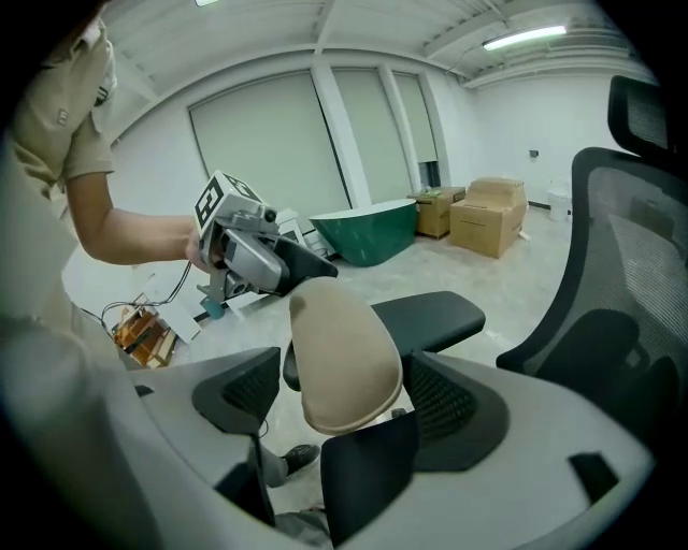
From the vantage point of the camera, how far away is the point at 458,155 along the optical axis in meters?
2.177

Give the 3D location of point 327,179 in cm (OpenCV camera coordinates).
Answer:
(-20.4, -118.9, 190.5)

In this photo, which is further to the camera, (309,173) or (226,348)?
(309,173)

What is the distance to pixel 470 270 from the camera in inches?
48.78

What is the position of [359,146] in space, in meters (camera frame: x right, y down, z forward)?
(0.219, -1.703, 1.862)

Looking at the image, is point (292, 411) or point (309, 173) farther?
point (309, 173)

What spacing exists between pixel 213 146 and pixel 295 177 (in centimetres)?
109.2

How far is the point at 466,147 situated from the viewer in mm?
2153

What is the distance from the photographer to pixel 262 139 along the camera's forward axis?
4.823 feet

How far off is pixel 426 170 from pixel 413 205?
5.173 ft

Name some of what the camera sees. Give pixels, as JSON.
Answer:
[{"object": "case", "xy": [345, 361]}]

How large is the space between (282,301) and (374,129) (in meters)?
2.572

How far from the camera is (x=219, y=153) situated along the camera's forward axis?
4.460 feet

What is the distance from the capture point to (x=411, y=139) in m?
1.885

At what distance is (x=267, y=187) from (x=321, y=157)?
0.772m

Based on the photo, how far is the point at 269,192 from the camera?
1745 mm

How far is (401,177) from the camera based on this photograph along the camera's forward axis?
221.8 centimetres

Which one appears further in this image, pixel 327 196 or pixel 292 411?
pixel 327 196
